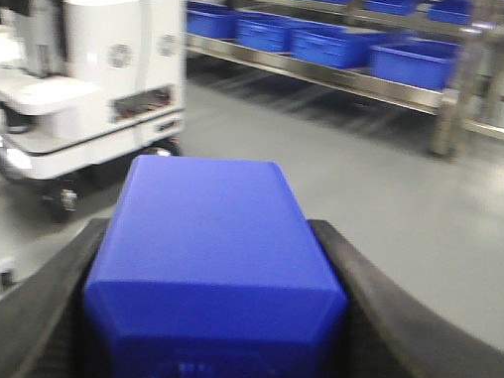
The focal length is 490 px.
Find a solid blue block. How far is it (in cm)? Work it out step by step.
Position in the image: (214, 290)
Edges: (91, 271), (332, 271)
Size in pixels = 332 - 91 = 241 px
Real size ≈ 4.5 cm
Distance = focal length · real size / size in pixels = 490 · 4.5 / 241 = 9.1 cm
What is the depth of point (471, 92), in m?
2.366
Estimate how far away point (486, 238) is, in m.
1.864
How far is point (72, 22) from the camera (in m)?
1.716
